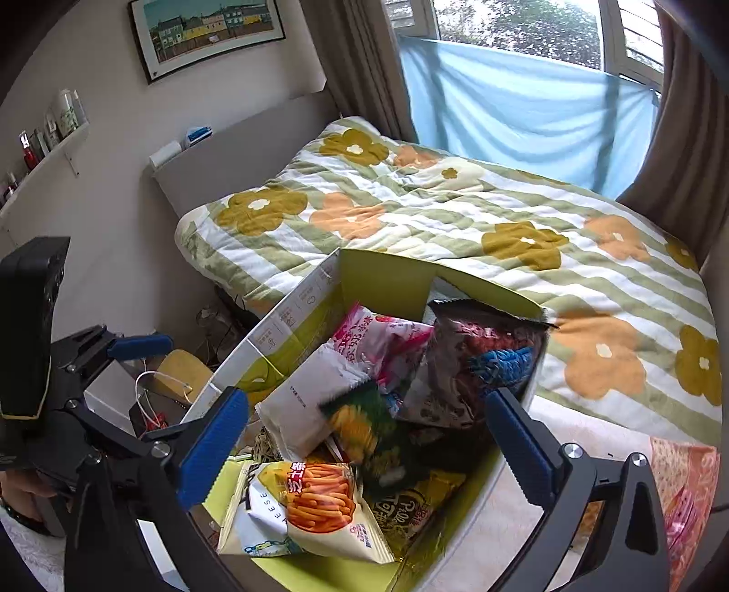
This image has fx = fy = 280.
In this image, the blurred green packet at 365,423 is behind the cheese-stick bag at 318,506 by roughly 0.051 m.
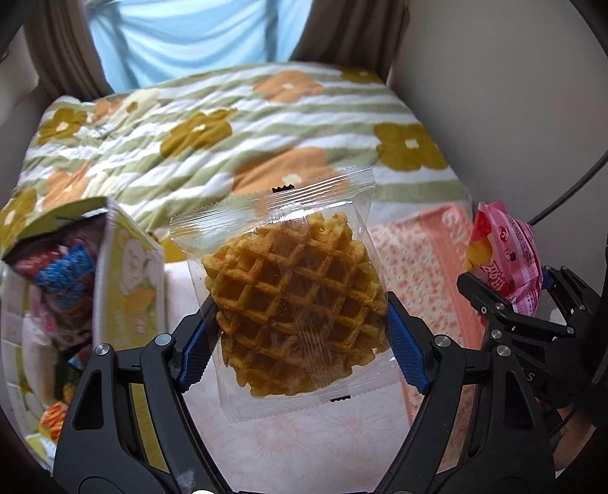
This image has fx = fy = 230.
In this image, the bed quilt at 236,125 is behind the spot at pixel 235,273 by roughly 0.595 m.
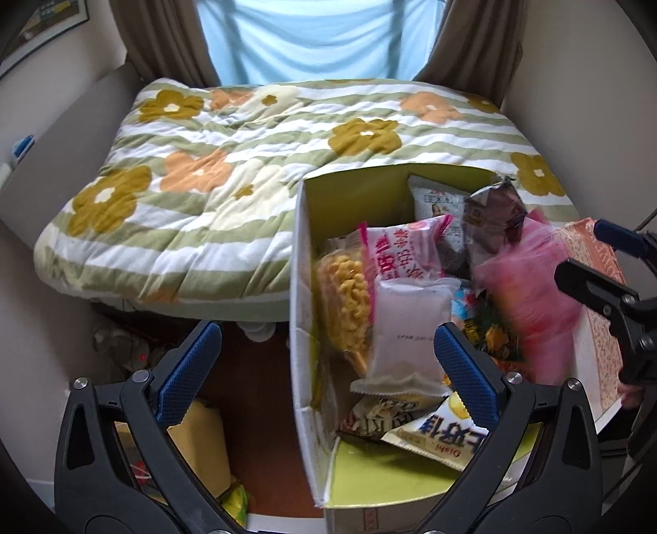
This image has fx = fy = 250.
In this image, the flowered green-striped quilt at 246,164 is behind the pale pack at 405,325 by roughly 0.537 m.
